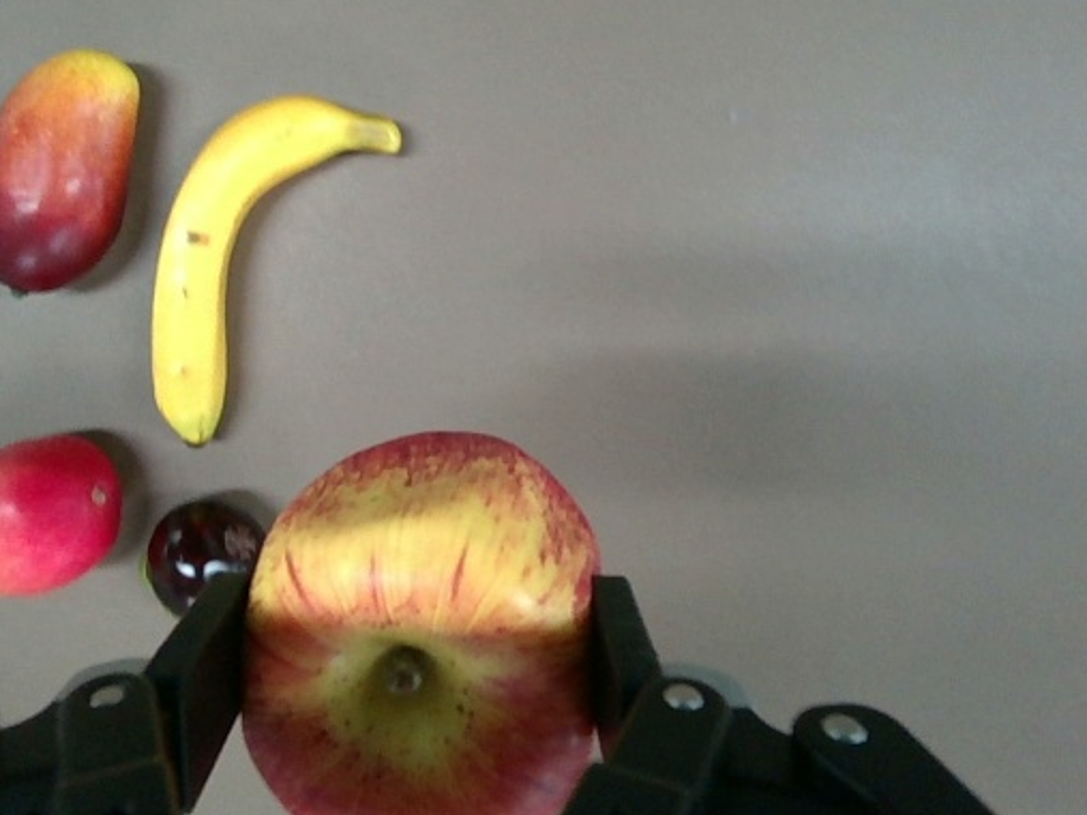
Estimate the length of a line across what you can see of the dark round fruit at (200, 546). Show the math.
Real size ≈ 5.4 cm
Edges: (149, 581), (246, 515)
Apparent size = sqrt((246 - 149)^2 + (581 - 515)^2) = 117 px
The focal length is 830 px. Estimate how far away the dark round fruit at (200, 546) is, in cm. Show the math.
Depth = focal length * real size / apparent size = 830 * 5.4 / 117 = 38.3 cm
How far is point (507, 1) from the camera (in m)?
0.423
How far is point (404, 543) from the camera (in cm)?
13.4
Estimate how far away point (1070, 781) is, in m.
0.459
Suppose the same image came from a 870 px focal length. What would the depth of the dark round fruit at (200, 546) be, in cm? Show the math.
Depth = focal length * real size / apparent size = 870 * 5.4 / 117 = 40.2 cm
